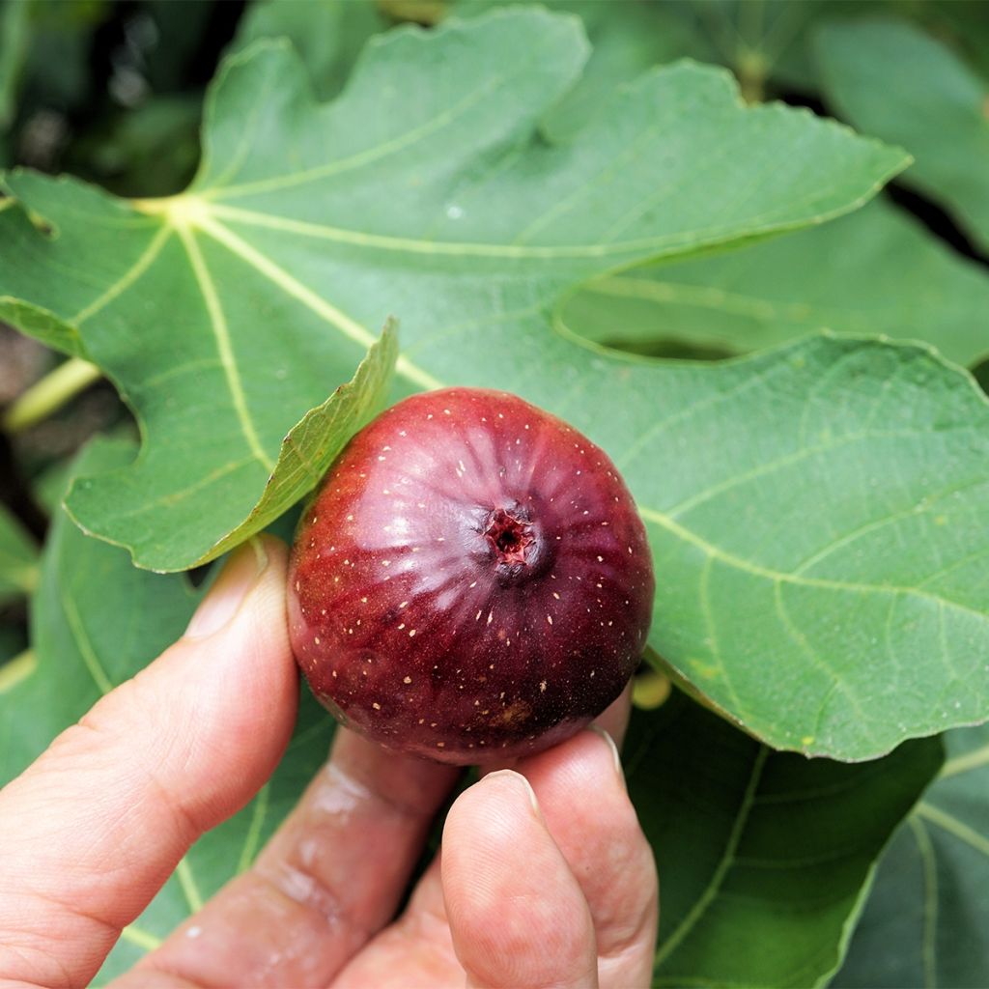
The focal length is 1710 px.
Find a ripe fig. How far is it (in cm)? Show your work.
Pixel: (469, 580)
Edge pixels: (425, 755), (518, 400)
Apparent size = sqrt((518 - 425)**2 + (755 - 400)**2) = 367 px
Real size ~ 5.2 cm
Distance = focal length * real size / apparent size = 1710 * 5.2 / 367 = 24.2 cm
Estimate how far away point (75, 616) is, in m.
0.311
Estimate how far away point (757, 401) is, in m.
0.286
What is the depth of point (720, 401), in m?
0.289
